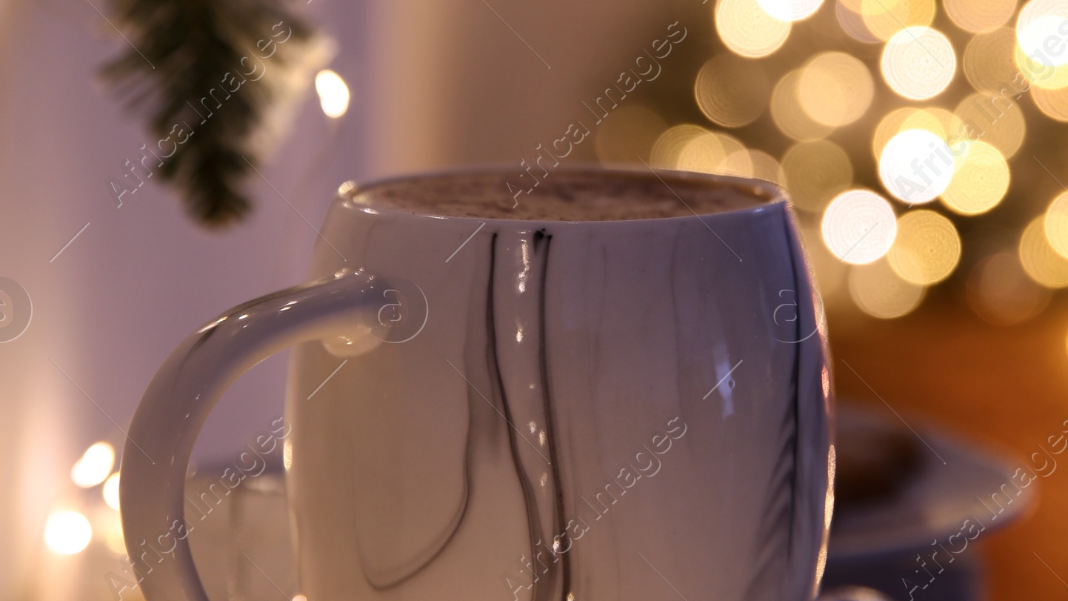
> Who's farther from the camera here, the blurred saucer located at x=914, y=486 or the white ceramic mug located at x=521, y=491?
The more distant is the blurred saucer.
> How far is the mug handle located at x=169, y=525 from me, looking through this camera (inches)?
It's 13.1 in away.
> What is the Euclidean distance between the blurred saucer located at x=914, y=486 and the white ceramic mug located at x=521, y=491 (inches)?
approx 8.0 in
